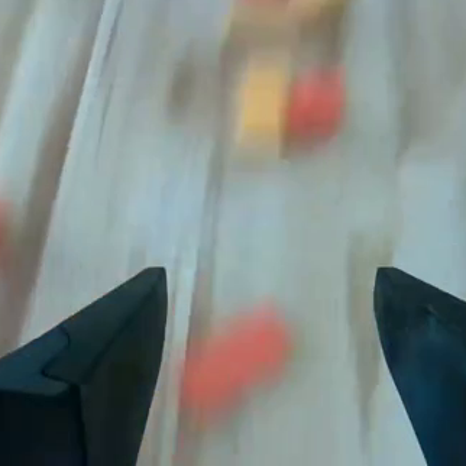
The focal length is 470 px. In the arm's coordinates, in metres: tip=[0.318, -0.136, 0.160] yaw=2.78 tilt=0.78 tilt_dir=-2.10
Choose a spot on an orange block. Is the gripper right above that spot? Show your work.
Orange block: pixel (238, 359)
Where the gripper would land: (205, 362)
Offset right in the picture ~ 0.018 m
Offset up in the picture ~ 0.003 m
Picture right, in the arm's axes = (cos(yaw), sin(yaw)) = (cos(2.78), sin(2.78)) = (-0.935, 0.354)
Picture up, in the arm's axes = (-sin(yaw), cos(yaw)) = (-0.354, -0.935)
Move = offset right * picture right + offset up * picture up = 0.018 * (-0.935, 0.354) + 0.003 * (-0.354, -0.935) = (-0.018, 0.004) m
Target = tip + move = (0.318, -0.136) + (-0.018, 0.004) = (0.300, -0.132) m
Distance to move = sqrt((-0.018)**2 + 0.004**2) = 0.018 m
Lined up (within 0.02 m)? 0.018 < 0.02, so yes
